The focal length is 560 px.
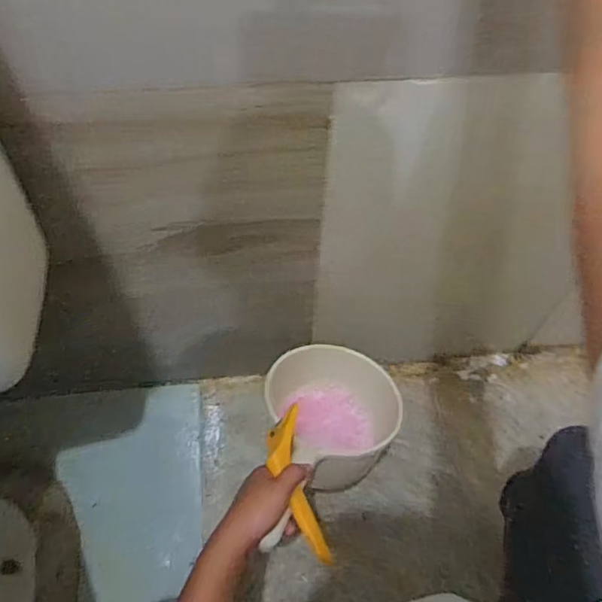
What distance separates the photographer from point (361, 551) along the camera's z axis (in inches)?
33.51

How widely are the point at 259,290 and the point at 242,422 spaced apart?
262mm

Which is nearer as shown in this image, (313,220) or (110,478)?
(313,220)

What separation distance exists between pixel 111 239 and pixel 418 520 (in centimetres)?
62.2

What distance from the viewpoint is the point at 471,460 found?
0.90 metres

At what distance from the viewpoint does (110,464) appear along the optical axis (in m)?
0.86

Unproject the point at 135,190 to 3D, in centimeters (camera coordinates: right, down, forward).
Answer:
(-16.8, -11.1, 56.6)

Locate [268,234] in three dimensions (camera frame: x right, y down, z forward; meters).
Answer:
(-0.039, -0.079, 0.667)

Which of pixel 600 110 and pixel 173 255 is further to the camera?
pixel 173 255

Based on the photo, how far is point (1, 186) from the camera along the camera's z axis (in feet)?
1.58

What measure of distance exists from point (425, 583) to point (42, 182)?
75.0cm

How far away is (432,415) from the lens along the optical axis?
93.2 cm

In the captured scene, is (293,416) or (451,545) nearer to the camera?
(293,416)

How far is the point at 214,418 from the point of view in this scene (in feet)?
2.99

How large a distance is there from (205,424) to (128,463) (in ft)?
0.43

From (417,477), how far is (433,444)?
60 millimetres

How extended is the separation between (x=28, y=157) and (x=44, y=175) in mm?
27

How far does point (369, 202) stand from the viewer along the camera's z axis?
0.61 m

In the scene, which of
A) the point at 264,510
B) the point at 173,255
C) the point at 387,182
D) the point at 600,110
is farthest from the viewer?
the point at 173,255

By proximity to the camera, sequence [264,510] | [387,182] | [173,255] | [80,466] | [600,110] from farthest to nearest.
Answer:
[80,466] → [173,255] → [387,182] → [264,510] → [600,110]

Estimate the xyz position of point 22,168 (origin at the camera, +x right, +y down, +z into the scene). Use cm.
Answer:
(-24.2, -11.5, 48.8)

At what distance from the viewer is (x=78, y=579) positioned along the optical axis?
784mm

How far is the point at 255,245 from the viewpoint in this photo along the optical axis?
2.247ft
